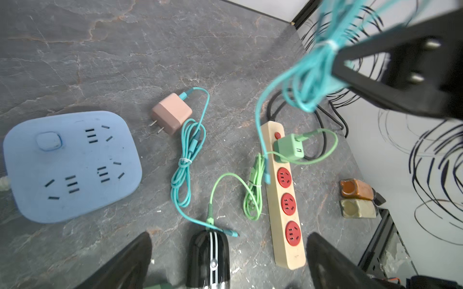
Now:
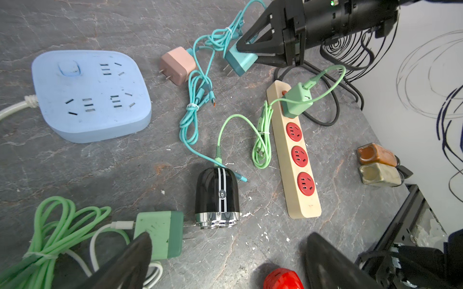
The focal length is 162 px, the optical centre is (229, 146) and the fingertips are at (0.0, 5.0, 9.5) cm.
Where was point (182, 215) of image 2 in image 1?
[171, 285]
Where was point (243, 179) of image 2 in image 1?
[234, 235]
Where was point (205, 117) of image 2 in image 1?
[197, 167]
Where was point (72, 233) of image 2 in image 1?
out of view
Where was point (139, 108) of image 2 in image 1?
[129, 179]
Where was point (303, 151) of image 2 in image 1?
[292, 198]
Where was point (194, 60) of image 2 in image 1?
[188, 108]
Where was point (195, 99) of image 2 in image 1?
[188, 152]
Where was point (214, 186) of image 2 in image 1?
[206, 256]
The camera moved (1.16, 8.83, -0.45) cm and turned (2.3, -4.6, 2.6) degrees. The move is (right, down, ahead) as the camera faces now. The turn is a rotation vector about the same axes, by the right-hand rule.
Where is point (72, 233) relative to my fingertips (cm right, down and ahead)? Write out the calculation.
Same point in image 1: out of view, so can't triangulate
Depth by eye ≈ 13.6 cm
Right of the camera ≈ -13.2 cm
Down from the camera ≈ 6.9 cm
From the fingertips = (right, down, depth) − fingertips = (-13.2, 6.9, 13.6) − (0.0, 5.0, 9.5) = (-13.2, 1.9, 4.1) cm
Between the fingers? no
